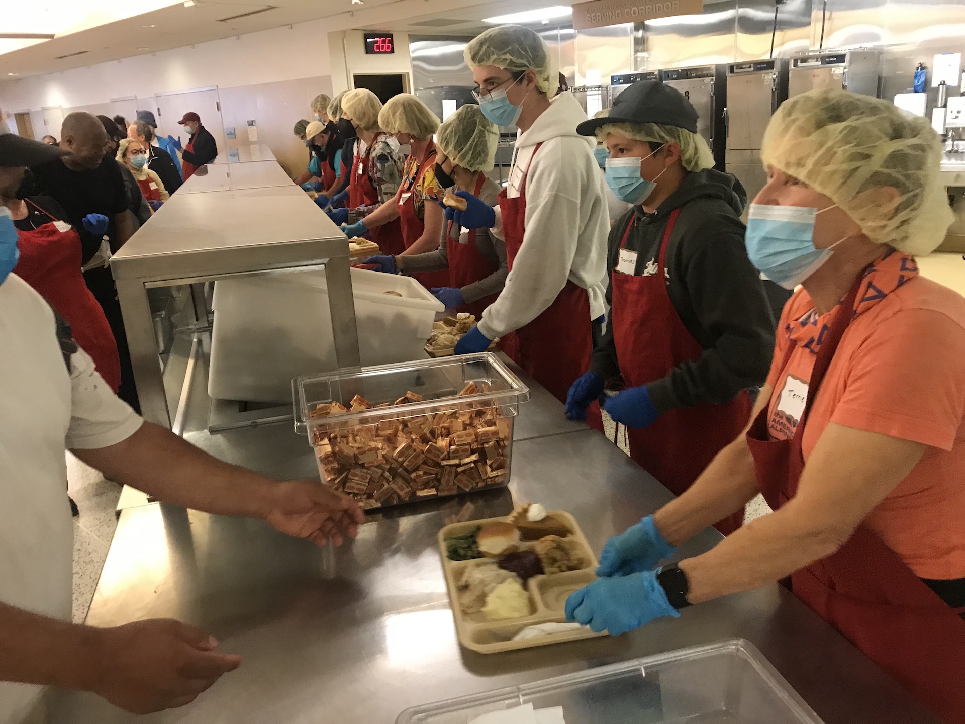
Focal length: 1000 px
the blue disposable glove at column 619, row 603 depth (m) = 1.44
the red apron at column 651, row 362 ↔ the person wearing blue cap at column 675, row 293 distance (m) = 0.18
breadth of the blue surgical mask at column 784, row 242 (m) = 0.16
